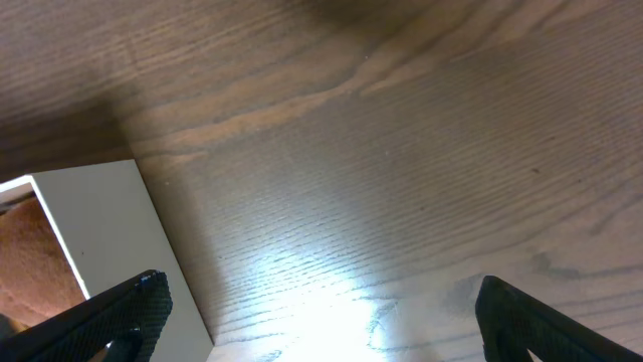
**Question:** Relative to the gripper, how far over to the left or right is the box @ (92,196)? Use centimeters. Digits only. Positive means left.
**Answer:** 15.0

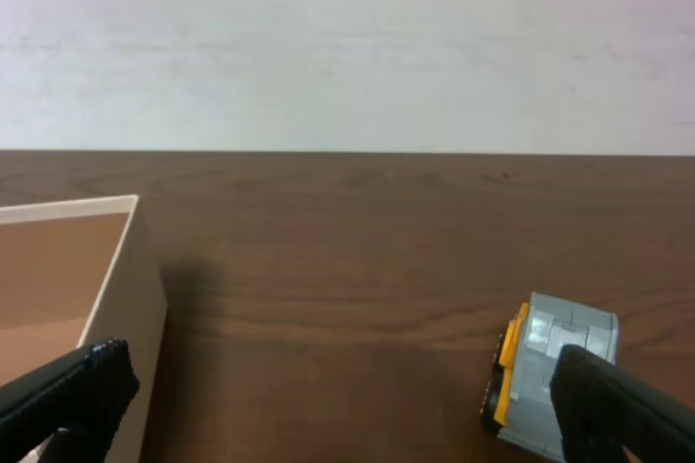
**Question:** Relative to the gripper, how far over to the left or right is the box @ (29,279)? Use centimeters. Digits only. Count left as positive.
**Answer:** 21.6

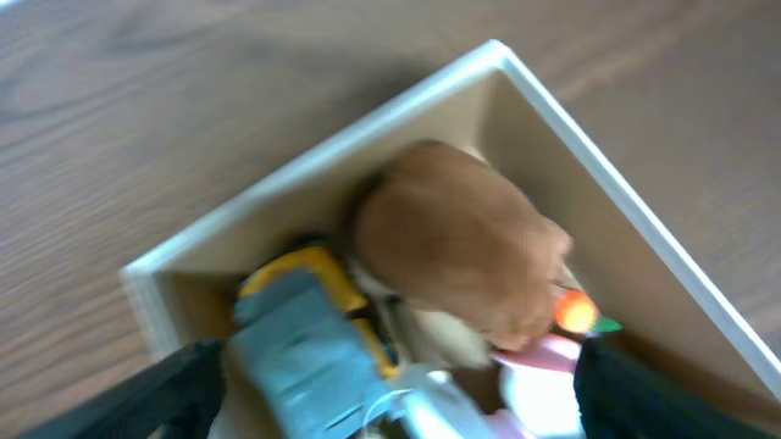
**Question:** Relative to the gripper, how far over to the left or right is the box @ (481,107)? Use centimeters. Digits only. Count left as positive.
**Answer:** -4.7

